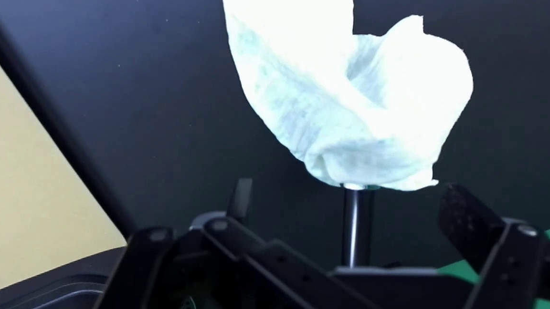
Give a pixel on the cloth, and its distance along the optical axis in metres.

(356,115), 0.19 m

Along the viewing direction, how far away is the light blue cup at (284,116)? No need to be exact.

No light blue cup in view, so I can't say.

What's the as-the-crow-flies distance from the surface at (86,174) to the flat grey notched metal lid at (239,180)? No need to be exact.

I can't see the flat grey notched metal lid here.

